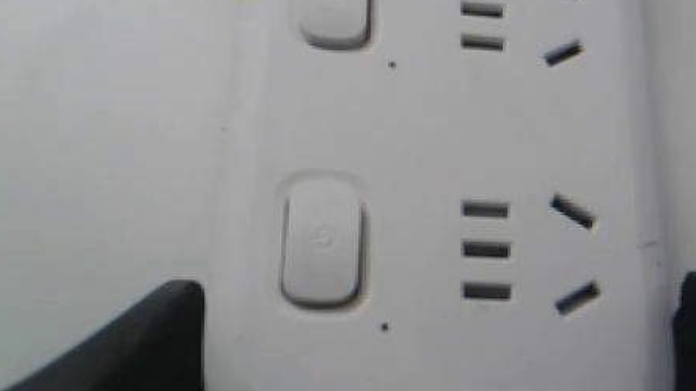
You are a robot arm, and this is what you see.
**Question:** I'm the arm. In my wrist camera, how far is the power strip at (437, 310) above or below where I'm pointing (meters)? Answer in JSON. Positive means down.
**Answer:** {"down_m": -0.010}

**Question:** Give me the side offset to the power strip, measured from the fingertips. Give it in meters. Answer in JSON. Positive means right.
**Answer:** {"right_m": -0.001}

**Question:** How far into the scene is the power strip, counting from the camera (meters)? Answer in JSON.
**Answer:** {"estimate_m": 0.115}

